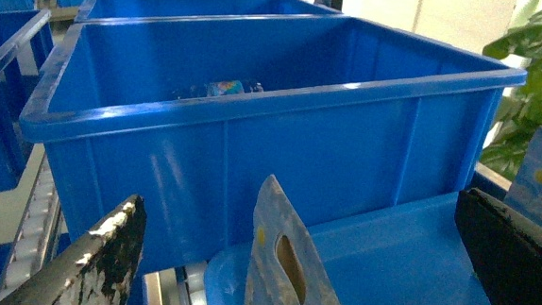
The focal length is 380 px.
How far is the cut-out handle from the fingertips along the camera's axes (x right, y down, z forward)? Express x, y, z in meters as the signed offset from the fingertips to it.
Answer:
(-0.002, 0.053, 0.118)
